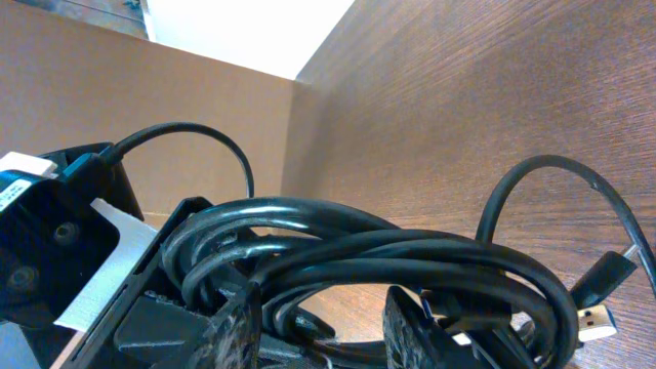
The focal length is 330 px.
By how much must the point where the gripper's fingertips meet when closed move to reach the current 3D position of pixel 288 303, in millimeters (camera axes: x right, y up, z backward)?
(-11, -1, -3)

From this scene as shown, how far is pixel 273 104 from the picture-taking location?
912 mm

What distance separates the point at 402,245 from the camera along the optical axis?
0.085 metres

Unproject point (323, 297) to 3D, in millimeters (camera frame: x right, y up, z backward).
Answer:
(-3, -183, -531)

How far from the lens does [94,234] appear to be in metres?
0.138

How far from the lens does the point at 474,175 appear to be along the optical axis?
11.07 inches

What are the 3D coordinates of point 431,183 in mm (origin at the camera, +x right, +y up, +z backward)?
(106, -1, -332)

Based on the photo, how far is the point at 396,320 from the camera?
79mm

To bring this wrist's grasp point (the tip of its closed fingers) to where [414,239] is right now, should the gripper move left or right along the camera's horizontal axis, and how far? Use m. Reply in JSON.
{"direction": "right", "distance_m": 0.023}

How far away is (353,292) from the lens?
1.452 ft

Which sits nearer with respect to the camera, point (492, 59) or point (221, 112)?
point (492, 59)

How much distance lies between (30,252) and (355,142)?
0.428 m

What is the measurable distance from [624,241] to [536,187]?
0.198 ft

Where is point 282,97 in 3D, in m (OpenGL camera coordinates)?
(-0.119, 0.237, -0.924)

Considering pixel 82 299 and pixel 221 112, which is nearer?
pixel 82 299

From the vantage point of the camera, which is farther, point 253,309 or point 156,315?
point 156,315

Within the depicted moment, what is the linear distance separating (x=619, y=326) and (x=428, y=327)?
0.578 feet

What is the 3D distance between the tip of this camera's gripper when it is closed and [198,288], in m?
0.053

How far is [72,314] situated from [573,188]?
27.3 cm

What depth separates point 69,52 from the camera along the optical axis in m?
0.733

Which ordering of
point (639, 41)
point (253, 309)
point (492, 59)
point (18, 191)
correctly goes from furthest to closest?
point (492, 59) > point (639, 41) > point (18, 191) > point (253, 309)

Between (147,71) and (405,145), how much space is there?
0.697 metres

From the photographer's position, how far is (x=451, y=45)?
33.4 cm

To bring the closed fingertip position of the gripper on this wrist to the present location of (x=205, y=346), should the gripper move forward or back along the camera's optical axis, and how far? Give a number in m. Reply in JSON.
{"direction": "back", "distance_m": 0.034}

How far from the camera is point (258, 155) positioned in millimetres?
888

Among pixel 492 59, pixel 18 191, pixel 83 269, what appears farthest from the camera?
pixel 492 59
